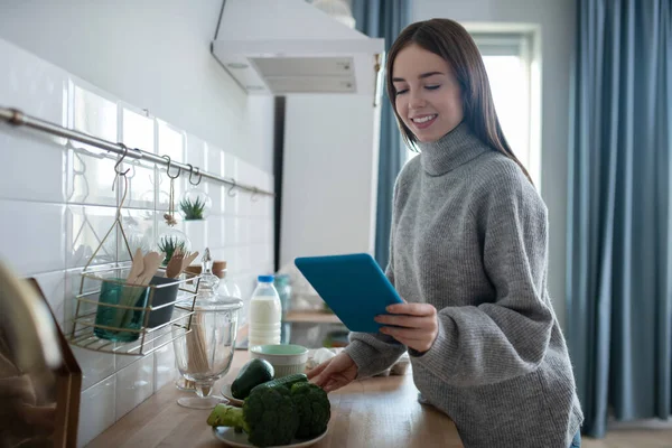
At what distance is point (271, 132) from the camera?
2.75 meters

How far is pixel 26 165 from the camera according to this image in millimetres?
777

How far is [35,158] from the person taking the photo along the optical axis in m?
0.80

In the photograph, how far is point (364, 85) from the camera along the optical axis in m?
2.05

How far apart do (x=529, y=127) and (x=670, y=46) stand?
0.77 metres

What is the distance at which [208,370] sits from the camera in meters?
1.10

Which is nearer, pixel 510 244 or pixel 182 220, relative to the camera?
pixel 510 244

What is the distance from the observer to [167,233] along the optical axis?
3.51 ft

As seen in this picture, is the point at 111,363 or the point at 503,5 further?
the point at 503,5

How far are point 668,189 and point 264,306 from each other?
2342 millimetres

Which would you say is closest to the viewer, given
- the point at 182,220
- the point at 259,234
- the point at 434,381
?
the point at 434,381

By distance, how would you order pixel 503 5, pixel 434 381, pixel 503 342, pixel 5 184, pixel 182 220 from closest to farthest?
pixel 5 184, pixel 503 342, pixel 434 381, pixel 182 220, pixel 503 5

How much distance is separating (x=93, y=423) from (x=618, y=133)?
2854 mm

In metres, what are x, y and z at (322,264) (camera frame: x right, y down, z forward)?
(-0.02, 0.06, 0.82)

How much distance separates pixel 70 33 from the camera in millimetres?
921

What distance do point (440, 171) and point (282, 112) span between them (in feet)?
6.25

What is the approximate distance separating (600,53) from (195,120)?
2.25m

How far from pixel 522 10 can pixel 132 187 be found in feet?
8.44

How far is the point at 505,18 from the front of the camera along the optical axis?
3.01 meters

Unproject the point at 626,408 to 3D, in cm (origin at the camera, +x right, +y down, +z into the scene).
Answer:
(147, 93, 293)

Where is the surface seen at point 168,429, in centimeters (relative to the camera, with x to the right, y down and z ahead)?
(-28, 34, 97)

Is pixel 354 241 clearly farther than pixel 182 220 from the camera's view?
Yes

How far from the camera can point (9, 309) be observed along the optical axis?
62 centimetres
